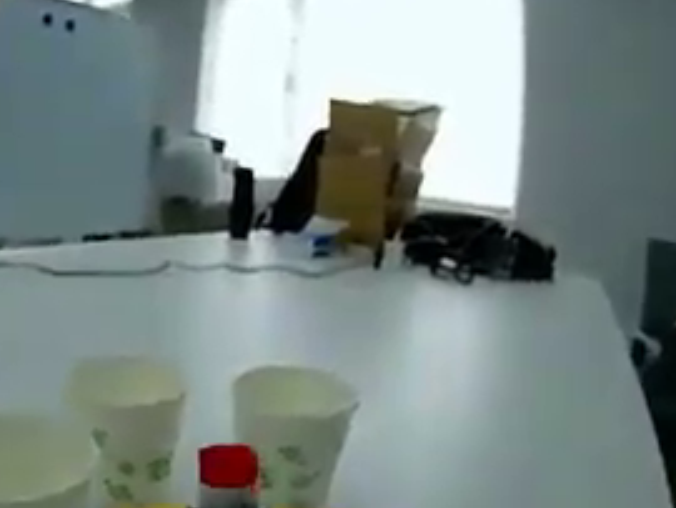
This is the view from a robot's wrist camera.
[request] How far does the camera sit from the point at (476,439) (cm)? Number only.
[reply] 43.4
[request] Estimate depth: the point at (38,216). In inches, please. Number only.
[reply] 43.5
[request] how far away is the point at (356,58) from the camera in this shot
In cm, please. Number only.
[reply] 248.9
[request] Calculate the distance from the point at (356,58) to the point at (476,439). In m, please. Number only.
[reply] 2.337
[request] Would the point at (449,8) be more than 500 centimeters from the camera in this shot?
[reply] no
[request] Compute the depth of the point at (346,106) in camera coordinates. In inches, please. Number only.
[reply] 61.8
